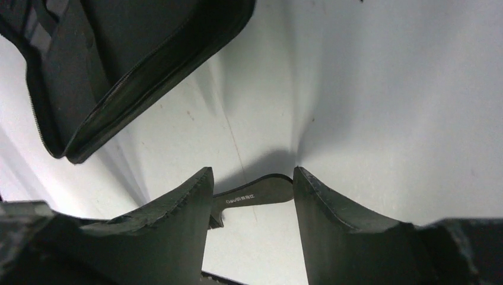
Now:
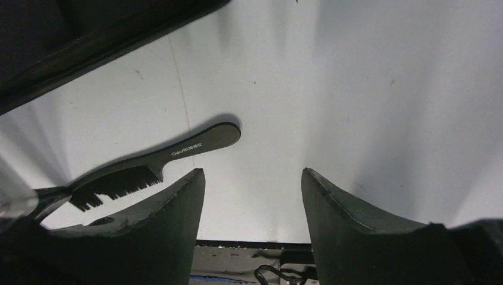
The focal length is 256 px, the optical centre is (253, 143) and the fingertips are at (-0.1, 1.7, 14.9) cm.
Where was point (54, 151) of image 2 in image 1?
[139, 186]
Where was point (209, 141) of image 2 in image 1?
[261, 193]
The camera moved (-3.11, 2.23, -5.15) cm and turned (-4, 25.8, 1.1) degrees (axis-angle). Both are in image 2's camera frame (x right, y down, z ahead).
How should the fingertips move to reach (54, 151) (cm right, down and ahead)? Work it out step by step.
Match in image 1: (139, 186)
Lens distortion: small
Without the rotation = (139, 186) rotated by (4, -25.8, -1.1) degrees = (-46, 186)
Shift in x = -46 - 54 = -100 px
Pixels from centre = -46 - 253 = -299 px
Depth = (focal length * move right - pixels from centre * move ahead) / shift = (256 * (-3.11) - (-299) * (-5.15)) / (-100) = (-796.16 - 1539.85) / (-100) = -2336.01 / (-100) = 23.4 cm
Right of the camera: about -18.4 cm
Down from the camera: about 0.7 cm
From the fingertips = (right, down, depth) - fingertips = (-18.4, 0.7, 23.4) - (-0.1, 1.7, 14.9) = (-18.3, -1.0, 8.5) cm
Between the fingers? no
